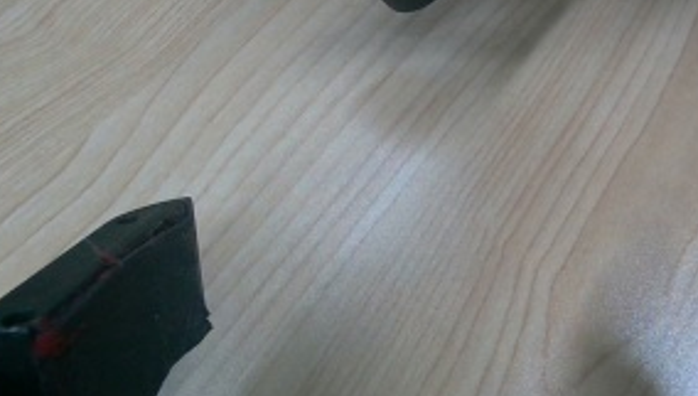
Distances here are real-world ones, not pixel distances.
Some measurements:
Can you estimate how far the spot at (443, 84) is from the spot at (217, 15)? Roughly is fine.
75 millimeters

How far away from the viewer does the spot at (507, 276) sit? Roughly is fine.
115 millimeters

What's farther from the viewpoint: the spot at (217, 15) or the spot at (274, 303)?
the spot at (217, 15)

